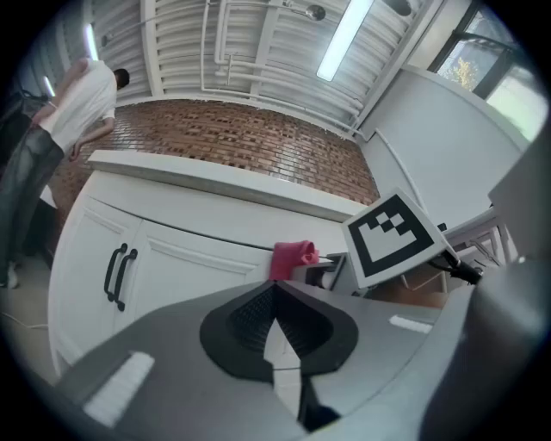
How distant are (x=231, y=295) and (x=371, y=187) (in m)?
1.70

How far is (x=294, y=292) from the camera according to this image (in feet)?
0.28

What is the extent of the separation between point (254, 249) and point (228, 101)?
199.4cm

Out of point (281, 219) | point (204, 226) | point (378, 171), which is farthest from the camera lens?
point (378, 171)

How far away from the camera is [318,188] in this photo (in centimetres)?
102.9

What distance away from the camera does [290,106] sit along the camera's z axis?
1.42 meters

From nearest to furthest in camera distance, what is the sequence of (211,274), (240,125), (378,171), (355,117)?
(211,274), (240,125), (378,171), (355,117)

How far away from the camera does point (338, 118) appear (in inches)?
62.61

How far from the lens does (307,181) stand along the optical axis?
1029 mm

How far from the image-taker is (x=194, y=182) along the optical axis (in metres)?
0.23

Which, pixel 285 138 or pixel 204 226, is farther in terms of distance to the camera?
pixel 285 138

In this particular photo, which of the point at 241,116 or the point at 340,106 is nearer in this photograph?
the point at 241,116

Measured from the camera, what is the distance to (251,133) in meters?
1.09

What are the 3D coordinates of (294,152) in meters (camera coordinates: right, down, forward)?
(0.168, -0.622, 1.137)

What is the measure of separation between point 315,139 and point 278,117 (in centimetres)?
53.2

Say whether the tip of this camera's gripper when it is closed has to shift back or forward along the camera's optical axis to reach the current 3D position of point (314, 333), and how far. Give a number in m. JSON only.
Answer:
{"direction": "back", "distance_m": 0.049}

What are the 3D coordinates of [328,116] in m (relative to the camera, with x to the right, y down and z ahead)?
(0.743, -1.443, 1.495)

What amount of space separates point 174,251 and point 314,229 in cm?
28.2

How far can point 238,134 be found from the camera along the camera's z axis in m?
1.04

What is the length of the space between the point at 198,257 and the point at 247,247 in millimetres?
89

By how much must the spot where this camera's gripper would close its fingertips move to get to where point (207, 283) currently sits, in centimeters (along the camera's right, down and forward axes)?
(-12.4, 5.8, 8.1)

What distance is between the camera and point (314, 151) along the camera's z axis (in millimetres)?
1236

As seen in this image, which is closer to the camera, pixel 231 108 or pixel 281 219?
pixel 281 219

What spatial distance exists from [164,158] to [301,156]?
1135mm

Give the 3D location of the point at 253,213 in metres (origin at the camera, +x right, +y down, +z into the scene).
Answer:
(-0.046, -0.010, 0.261)

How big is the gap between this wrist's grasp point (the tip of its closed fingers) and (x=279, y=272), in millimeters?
107

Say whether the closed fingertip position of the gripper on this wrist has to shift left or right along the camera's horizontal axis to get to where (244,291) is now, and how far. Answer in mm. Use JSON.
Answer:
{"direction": "left", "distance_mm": 31}
